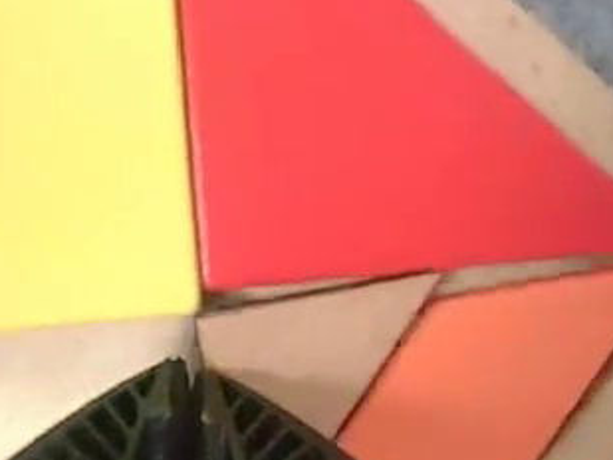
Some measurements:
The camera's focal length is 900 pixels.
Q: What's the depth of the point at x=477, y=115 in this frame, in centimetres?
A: I'd estimate 12.9 centimetres.
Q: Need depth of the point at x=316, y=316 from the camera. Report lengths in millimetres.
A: Approximately 126 millimetres.
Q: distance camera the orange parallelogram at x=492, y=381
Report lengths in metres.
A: Close to 0.130 metres.
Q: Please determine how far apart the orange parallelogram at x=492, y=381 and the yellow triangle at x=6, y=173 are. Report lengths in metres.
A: I'd say 0.073 metres.
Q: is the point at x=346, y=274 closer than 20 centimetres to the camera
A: Yep.
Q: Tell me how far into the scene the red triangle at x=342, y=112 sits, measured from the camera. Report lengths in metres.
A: That's 0.126 metres.
